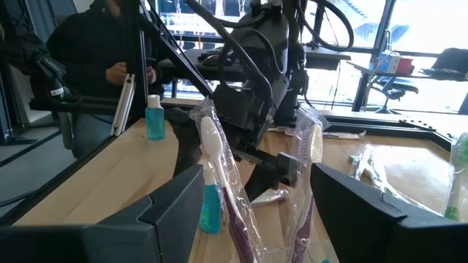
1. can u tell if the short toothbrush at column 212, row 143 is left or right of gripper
left
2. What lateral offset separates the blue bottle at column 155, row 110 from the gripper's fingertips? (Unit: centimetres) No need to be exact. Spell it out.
seventeen centimetres left
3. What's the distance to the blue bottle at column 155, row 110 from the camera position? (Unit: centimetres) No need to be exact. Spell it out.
forty-six centimetres
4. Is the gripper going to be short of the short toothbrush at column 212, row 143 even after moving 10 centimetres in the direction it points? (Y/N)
N
